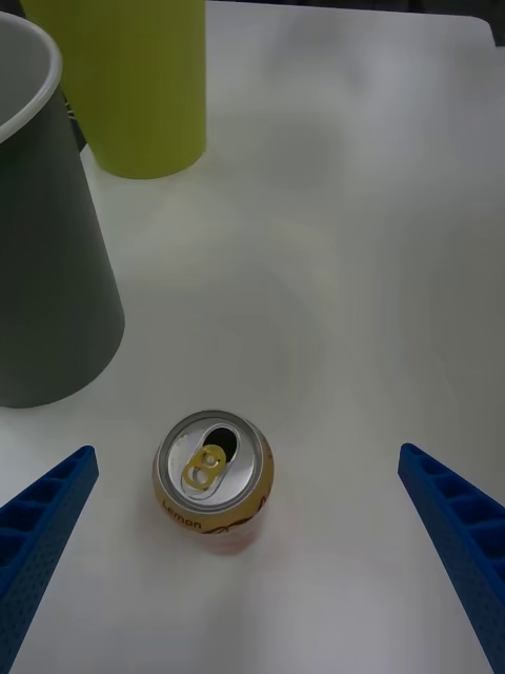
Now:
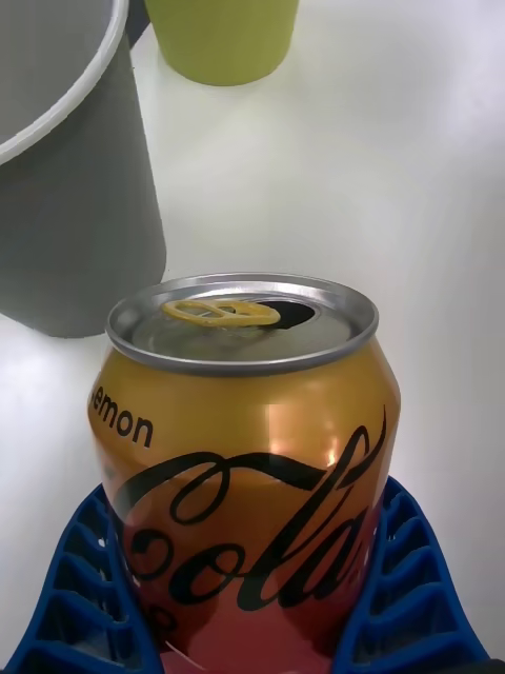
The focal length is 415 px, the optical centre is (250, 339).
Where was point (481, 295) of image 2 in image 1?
[417, 295]
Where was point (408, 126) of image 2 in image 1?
[317, 182]
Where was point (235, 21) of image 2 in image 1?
[155, 123]
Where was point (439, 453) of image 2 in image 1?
[423, 438]
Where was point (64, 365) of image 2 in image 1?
[31, 433]
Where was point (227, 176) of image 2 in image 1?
[170, 242]
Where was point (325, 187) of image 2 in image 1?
[258, 236]
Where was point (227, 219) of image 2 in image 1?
[176, 275]
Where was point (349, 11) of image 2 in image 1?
[249, 114]
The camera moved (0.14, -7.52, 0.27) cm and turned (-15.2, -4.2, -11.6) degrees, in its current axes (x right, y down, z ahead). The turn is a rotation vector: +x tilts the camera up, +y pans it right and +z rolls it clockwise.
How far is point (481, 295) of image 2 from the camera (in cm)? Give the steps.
Same point in image 1: (417, 295)
Lens distortion: small
Without the rotation = (417, 295) rotated by (15.2, 4.2, 11.6) degrees = (482, 217)
Disparity in y = 217 - 295 = -78 px
Pixels from centre = 217 - 339 = -122 px
Depth = (focal length · move down - pixels from centre · move ahead) / disparity = (415 · (-7.52) - (-122) · 0.27) / (-78) = (-3120.8 - (-32.94)) / (-78) = -3087.86 / (-78) = 39.6 cm
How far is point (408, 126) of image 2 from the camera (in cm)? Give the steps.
Same point in image 1: (317, 182)
Lens distortion: small
Without the rotation = (317, 182) rotated by (15.2, 4.2, 11.6) degrees = (409, 59)
Disparity in y = 59 - 126 = -67 px
Pixels from centre = 59 - 339 = -280 px
Depth = (focal length · move down - pixels from centre · move ahead) / disparity = (415 · (-7.52) - (-280) · 0.27) / (-67) = (-3120.8 - (-75.6)) / (-67) = -3045.2 / (-67) = 45.5 cm
